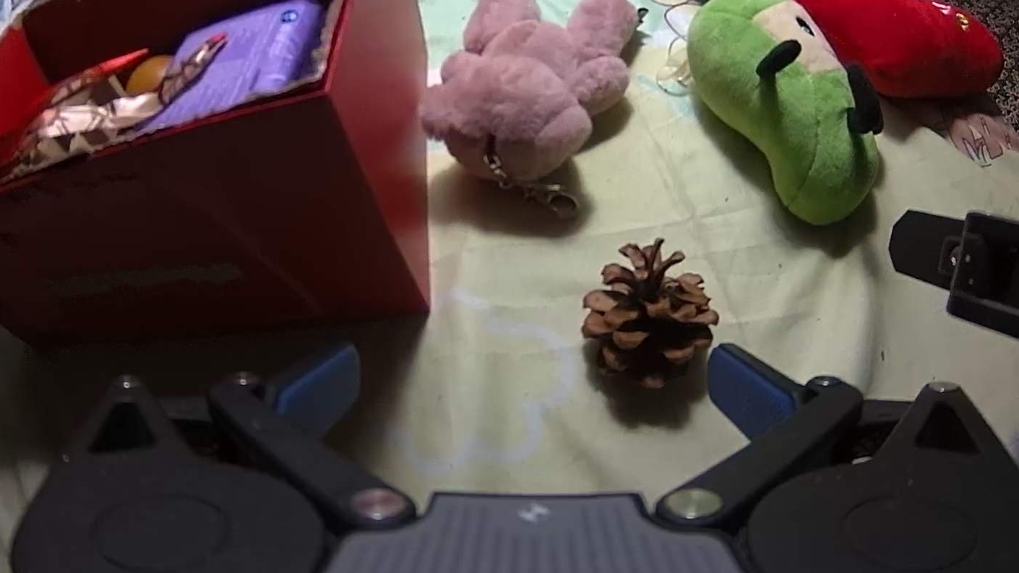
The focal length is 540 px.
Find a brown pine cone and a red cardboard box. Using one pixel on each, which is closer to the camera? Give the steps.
Brown pine cone: at (649, 318), depth ≈ 19.3 cm
Red cardboard box: at (183, 141), depth ≈ 12.8 cm
Comparison: 12.8 < 19.3
Closer: red cardboard box
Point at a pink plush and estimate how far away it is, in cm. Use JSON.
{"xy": [533, 90], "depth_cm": 22.7}
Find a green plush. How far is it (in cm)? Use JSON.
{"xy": [786, 105], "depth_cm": 22.0}
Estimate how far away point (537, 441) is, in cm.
19.5
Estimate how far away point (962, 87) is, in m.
0.263
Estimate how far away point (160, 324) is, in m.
0.210
